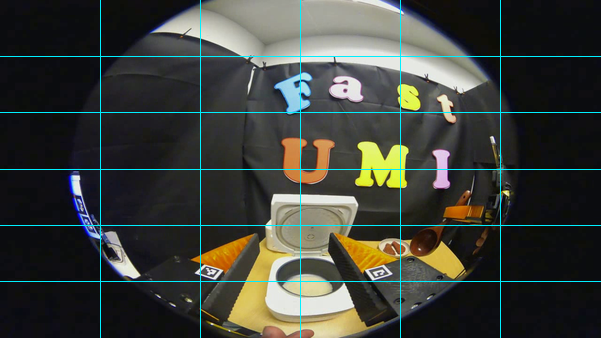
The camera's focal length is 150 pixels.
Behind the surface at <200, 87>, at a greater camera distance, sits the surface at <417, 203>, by 16 centimeters.
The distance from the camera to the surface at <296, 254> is 41 centimeters.
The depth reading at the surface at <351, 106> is 82 centimeters.
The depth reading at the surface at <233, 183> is 83 centimeters.
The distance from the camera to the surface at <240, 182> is 88 centimeters.
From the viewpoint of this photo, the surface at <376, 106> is 79 centimeters away.
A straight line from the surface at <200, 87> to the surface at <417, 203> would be 147 centimeters long.
